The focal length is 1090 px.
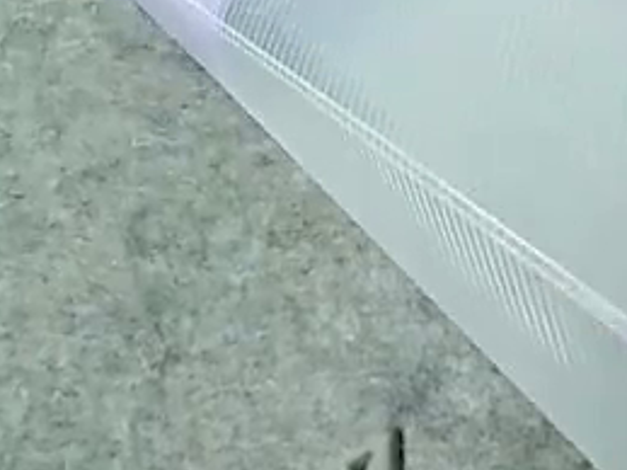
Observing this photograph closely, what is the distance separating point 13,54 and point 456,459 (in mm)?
162

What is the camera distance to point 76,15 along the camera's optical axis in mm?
309

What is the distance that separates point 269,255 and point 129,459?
0.056 m

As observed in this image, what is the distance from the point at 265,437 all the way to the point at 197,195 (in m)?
0.066

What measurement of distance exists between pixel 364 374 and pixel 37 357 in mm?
72

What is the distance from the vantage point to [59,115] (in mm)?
291

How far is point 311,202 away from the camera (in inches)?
10.46

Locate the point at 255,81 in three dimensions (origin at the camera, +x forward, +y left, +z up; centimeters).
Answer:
(25.8, 1.3, 3.5)

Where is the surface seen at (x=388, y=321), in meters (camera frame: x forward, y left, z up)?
(0.245, -0.017, -0.019)

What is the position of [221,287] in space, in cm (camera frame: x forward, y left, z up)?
(25.7, 2.1, -1.2)

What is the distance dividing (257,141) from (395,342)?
67 millimetres

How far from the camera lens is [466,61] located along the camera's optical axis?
24.4 centimetres

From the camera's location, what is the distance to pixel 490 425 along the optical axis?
22.9 cm

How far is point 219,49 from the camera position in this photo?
0.269m

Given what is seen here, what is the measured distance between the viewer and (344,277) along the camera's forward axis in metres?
0.253

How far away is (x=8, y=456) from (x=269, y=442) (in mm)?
54

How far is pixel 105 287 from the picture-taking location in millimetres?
261

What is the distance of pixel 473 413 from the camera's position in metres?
0.230
